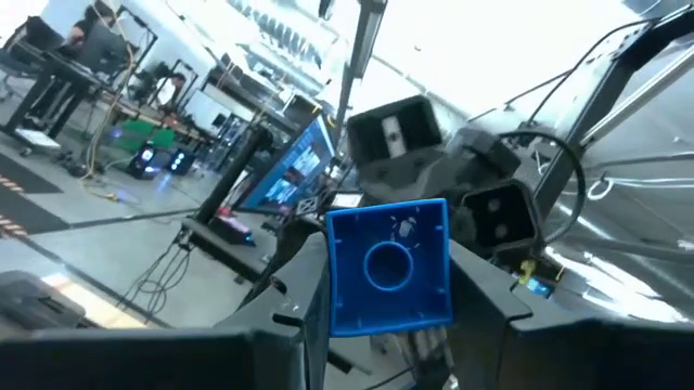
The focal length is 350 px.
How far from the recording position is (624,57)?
2.143ft

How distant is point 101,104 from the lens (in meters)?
3.897

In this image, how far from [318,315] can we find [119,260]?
312.2 centimetres

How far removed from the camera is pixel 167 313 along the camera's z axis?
2.396m

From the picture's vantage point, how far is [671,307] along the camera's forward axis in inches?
161.33

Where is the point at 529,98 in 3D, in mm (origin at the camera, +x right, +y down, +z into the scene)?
(1688, -944, 3275)

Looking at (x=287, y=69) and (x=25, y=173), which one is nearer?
(x=25, y=173)

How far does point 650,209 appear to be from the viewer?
362.4cm

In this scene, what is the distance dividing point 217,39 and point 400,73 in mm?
2551

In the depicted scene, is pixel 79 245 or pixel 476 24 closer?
pixel 79 245

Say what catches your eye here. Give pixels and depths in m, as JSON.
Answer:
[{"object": "blue block", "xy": [387, 265], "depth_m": 0.099}]

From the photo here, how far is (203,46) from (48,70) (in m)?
1.753

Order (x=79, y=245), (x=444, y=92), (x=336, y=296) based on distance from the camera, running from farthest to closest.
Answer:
(x=444, y=92) > (x=79, y=245) > (x=336, y=296)

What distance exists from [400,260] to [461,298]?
0.072ft

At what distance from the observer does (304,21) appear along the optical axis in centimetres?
404.7

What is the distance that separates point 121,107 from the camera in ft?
13.218

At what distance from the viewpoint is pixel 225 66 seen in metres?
4.795

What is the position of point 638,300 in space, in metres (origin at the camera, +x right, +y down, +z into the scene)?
(3.557, 1.261, 4.285)
